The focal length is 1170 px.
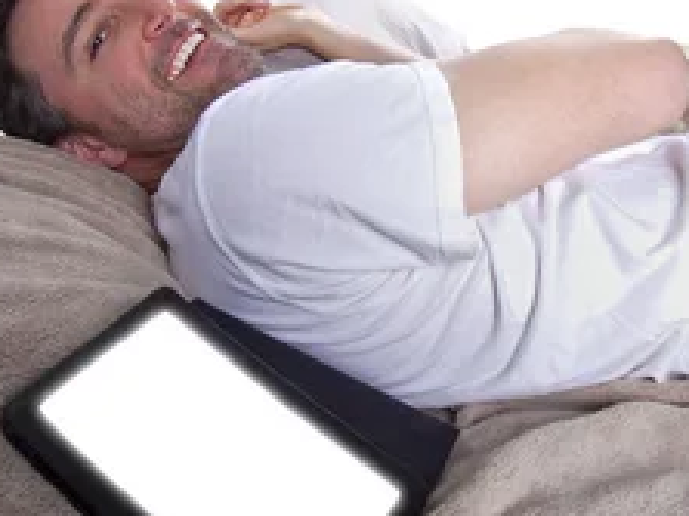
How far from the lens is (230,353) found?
0.87 metres

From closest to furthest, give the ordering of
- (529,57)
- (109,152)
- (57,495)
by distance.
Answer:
(57,495) < (529,57) < (109,152)

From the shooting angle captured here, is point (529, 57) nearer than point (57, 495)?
No

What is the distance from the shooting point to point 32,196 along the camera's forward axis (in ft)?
3.61

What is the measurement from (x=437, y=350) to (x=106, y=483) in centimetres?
34

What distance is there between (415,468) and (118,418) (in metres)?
0.23

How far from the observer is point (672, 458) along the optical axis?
3.10 feet

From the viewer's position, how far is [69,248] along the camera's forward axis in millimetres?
1022

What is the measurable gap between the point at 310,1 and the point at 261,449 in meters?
0.89

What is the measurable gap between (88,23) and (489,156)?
0.57 m

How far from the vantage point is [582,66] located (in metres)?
0.96

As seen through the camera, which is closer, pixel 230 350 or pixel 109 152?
pixel 230 350

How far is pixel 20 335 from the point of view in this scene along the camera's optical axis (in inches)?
34.8

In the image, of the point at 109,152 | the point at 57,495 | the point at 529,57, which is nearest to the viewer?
the point at 57,495

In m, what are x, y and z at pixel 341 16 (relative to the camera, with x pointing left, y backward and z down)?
(0.00, -1.57, -0.32)

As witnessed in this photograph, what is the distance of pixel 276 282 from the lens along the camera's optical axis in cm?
97

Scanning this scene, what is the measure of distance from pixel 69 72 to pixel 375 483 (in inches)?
26.5

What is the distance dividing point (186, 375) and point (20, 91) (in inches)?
24.8

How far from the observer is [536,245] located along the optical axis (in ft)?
3.36

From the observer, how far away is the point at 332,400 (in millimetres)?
972

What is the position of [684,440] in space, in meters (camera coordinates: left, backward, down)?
(-0.28, -0.96, 0.15)

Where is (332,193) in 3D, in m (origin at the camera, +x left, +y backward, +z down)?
(0.01, -0.90, -0.05)
